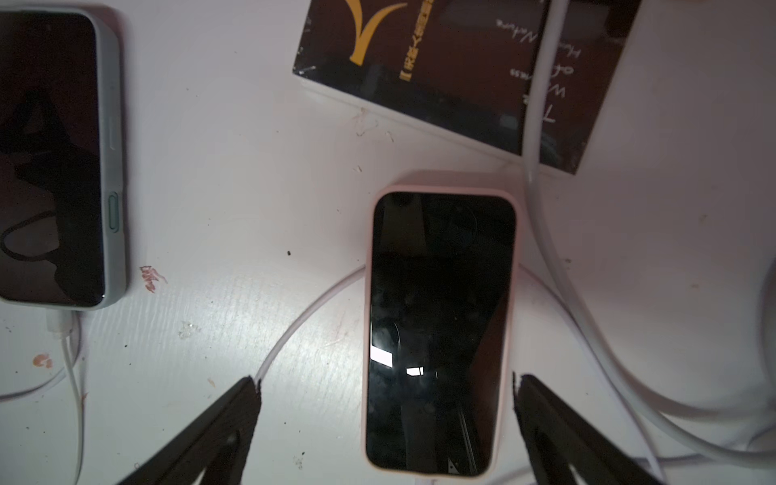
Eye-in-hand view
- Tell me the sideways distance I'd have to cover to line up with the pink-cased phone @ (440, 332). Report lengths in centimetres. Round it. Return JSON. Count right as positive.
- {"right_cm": 3}
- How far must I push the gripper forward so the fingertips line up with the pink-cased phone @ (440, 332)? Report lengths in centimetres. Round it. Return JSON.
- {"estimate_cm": 4}
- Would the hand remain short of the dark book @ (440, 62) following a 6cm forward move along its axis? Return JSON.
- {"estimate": true}
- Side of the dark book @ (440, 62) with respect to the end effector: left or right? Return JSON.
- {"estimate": "right"}
